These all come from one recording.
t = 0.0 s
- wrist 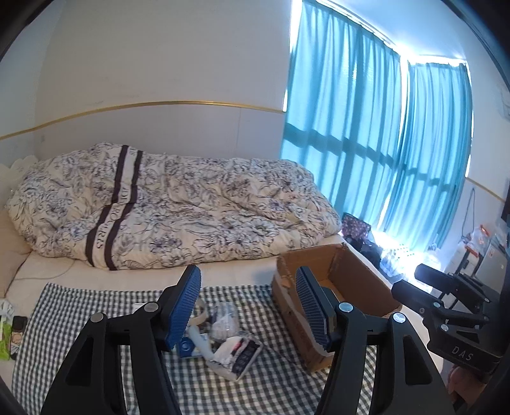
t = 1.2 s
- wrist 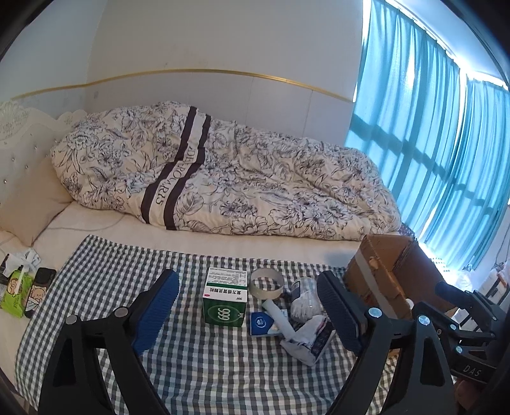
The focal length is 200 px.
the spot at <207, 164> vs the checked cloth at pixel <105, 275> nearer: checked cloth at pixel <105, 275>
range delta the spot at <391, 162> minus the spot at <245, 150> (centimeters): 46.5
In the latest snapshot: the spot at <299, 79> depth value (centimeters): 100.5
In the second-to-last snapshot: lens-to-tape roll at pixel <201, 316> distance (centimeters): 43.4
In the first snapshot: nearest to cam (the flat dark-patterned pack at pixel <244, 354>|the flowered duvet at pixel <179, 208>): flat dark-patterned pack
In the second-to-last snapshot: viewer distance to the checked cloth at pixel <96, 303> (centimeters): 40.5
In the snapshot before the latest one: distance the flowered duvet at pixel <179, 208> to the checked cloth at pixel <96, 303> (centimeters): 52.4
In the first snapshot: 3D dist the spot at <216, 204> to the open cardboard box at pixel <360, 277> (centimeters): 65.3
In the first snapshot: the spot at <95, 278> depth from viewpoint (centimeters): 49.6
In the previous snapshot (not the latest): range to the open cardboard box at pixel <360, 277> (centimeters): 46.1
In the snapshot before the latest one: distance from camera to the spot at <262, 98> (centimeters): 118.1
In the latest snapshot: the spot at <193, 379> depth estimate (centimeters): 24.5
